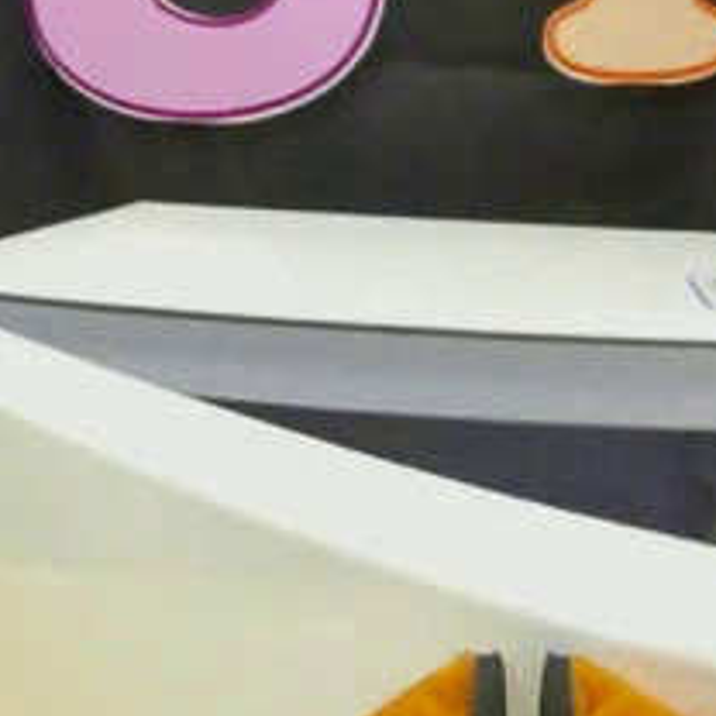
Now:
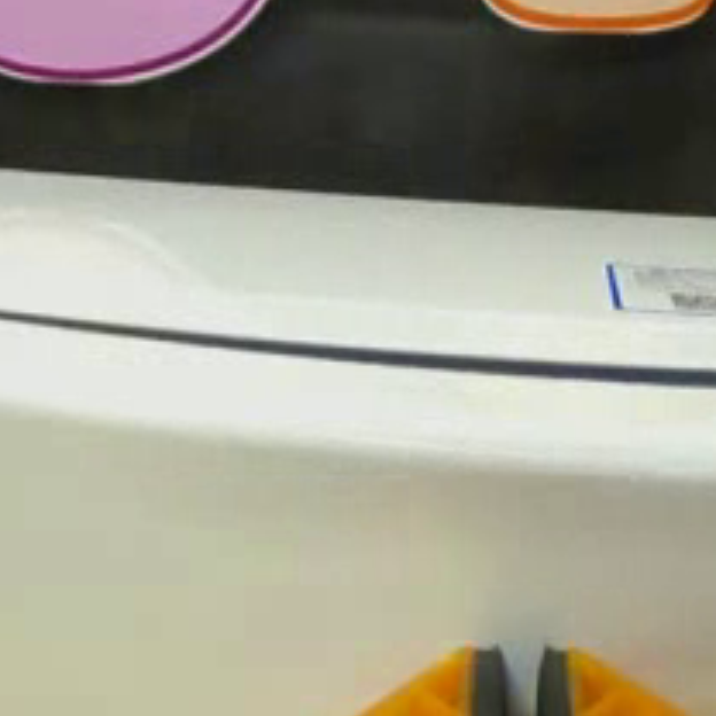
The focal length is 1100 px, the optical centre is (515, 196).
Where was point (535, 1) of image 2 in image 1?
[588, 59]
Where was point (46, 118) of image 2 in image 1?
[165, 152]
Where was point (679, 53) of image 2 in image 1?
[703, 97]
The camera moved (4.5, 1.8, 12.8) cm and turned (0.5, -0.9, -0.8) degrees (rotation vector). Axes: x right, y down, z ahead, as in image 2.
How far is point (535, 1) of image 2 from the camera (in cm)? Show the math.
Match in image 1: (588, 59)
Lens distortion: too large to triangulate
Depth: about 52.8 cm
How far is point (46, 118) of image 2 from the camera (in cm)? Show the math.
Match in image 1: (165, 152)
Lens distortion: too large to triangulate
Depth: about 58.6 cm
